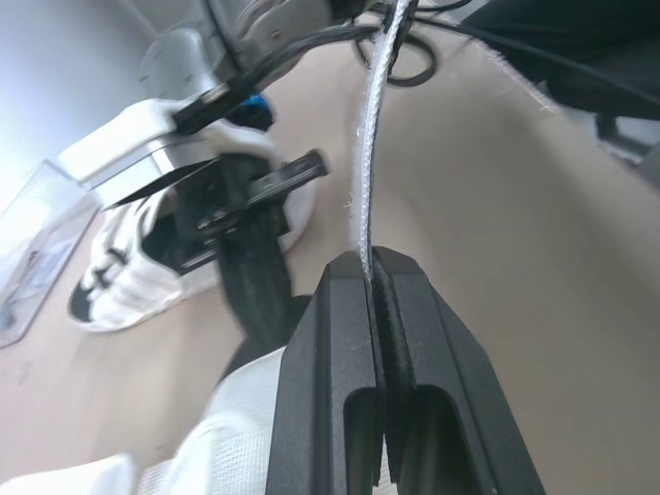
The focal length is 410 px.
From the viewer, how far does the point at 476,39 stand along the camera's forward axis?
14.15 inches

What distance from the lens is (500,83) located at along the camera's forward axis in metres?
0.30

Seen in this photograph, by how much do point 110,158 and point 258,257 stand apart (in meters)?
0.08

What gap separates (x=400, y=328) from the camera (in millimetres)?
67

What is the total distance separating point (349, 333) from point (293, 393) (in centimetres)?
1.2

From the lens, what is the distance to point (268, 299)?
0.628 feet

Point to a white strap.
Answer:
[371, 133]

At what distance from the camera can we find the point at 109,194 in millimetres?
148

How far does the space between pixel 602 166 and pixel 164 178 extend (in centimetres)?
21.1

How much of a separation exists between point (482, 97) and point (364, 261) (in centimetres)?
26.3

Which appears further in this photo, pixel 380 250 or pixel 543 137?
pixel 543 137

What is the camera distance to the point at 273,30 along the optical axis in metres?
0.23

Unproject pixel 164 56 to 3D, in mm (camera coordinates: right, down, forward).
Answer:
(-94, -106, 225)

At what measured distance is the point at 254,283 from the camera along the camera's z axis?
194 millimetres

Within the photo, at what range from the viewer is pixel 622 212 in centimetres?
18.9

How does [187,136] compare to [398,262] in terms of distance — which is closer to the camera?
[398,262]

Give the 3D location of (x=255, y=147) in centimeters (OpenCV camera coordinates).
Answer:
(-3.8, -4.8, 19.6)

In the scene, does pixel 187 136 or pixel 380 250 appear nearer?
pixel 380 250
